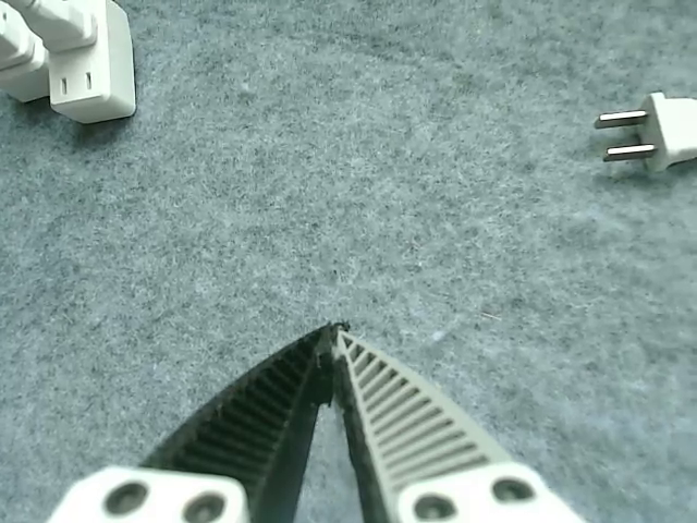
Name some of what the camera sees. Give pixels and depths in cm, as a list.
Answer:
- socket (93, 71): 20.2 cm
- two-prong plug (653, 130): 15.7 cm

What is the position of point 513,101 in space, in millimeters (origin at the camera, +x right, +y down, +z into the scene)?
(60, -58, 179)

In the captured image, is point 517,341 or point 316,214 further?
point 316,214

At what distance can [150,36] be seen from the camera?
0.744 ft

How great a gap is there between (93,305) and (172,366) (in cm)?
4.5

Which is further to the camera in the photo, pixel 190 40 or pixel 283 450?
pixel 190 40

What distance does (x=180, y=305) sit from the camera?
191 mm

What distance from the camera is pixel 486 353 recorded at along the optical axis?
6.35 inches

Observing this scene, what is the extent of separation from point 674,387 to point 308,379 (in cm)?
11.2

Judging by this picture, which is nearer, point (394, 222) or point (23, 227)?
point (394, 222)

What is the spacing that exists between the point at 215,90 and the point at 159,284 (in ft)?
0.281

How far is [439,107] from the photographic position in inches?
7.30

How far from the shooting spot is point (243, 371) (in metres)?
0.179

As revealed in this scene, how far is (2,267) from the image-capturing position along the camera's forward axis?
215 millimetres

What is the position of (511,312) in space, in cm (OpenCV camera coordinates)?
(5.4, 1.7, 16.2)

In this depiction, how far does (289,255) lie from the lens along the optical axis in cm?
18.5

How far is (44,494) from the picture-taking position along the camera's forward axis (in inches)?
7.28

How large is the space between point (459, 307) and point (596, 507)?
7.0 cm
